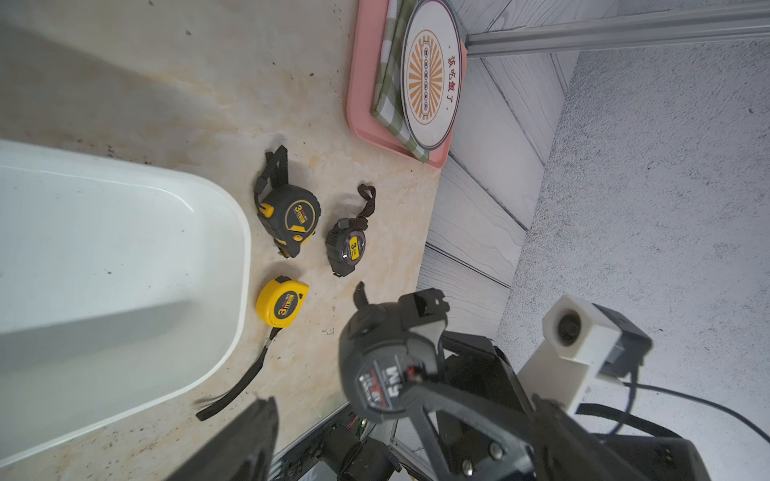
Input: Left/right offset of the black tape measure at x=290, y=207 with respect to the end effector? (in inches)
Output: 4.4in to the left or so.
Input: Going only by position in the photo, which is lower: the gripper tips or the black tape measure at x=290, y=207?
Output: The gripper tips are lower in the photo.
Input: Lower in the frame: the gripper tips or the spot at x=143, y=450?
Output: The spot at x=143, y=450 is lower in the frame.
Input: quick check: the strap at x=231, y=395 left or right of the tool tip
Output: Left, as far as I can tell.
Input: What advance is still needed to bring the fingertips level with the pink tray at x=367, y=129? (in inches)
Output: Estimated 13.8in.
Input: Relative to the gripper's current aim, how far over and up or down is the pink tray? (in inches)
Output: 1.5in to the left and 2.6in up to line up with the pink tray.
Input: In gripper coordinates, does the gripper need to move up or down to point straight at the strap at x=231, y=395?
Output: In the end effector's frame, the vertical direction toward the strap at x=231, y=395 is down.
